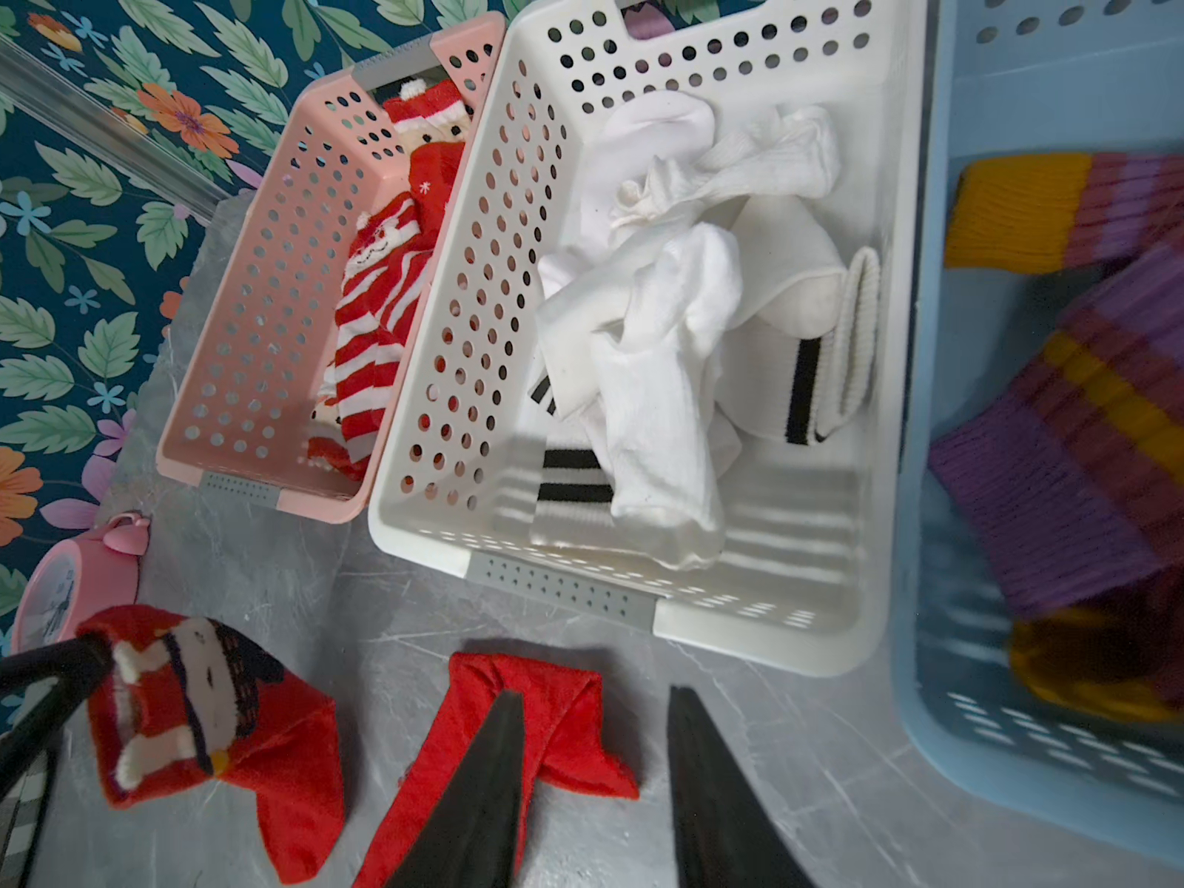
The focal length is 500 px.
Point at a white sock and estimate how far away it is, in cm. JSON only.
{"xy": [777, 155], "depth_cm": 24.4}
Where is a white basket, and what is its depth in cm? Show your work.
Location: (802, 488)
Opposite edges: (428, 305), (906, 340)
Apparent size = √((906 − 428)² + (340 − 305)²) = 479 px
Actual size ≈ 20.7 cm
Distance from the camera = focal length × actual size ÷ apparent size = 500 × 20.7 ÷ 479 = 21.6 cm
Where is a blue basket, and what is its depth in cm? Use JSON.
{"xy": [1054, 75], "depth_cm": 22.9}
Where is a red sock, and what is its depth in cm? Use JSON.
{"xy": [200, 710], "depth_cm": 21.0}
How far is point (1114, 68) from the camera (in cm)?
22.0
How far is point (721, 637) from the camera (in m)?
0.15
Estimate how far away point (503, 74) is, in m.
0.28
